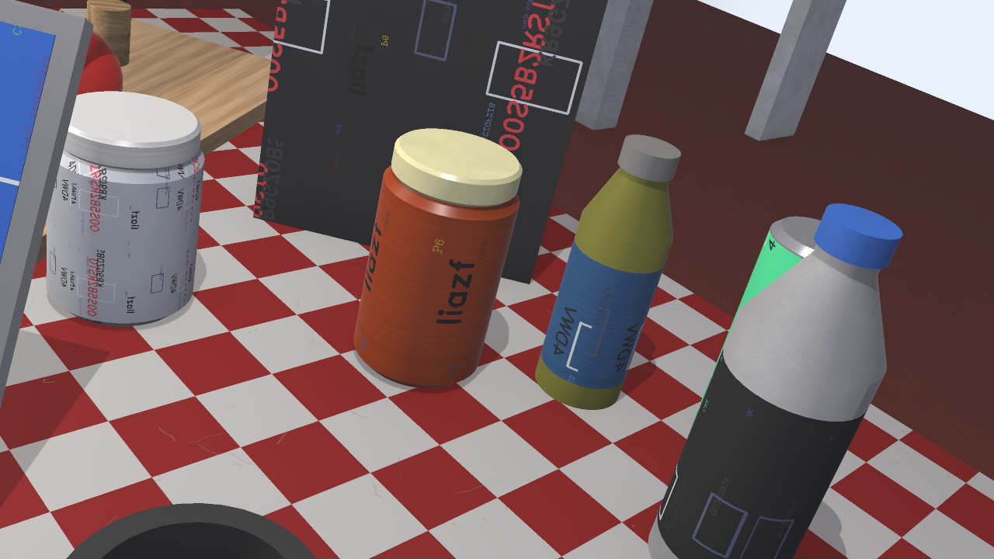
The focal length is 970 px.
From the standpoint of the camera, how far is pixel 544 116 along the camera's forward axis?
609mm

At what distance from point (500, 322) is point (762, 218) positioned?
2.192 m

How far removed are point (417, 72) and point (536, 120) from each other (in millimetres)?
80

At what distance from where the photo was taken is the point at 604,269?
0.509 m

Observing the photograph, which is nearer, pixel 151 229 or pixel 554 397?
pixel 151 229

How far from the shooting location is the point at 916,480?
56.2cm

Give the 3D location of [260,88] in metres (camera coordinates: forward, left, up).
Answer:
(0.833, 0.203, 0.163)

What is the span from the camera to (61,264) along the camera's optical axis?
50.0 cm

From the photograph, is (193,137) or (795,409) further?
(193,137)

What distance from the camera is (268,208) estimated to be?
25.80 inches

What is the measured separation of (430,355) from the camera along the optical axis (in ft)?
1.690

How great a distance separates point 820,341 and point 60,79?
0.303 m

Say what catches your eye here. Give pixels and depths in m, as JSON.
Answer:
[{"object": "cylinder", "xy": [112, 25], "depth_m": 0.782}, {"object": "bottle", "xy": [783, 401], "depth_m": 0.385}]

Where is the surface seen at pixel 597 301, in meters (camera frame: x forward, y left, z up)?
(0.517, -0.054, -0.012)

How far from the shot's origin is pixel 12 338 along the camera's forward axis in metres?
0.364

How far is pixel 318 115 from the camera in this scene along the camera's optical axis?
62.2cm

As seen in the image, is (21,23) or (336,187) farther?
(336,187)

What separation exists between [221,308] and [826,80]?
166.85 inches
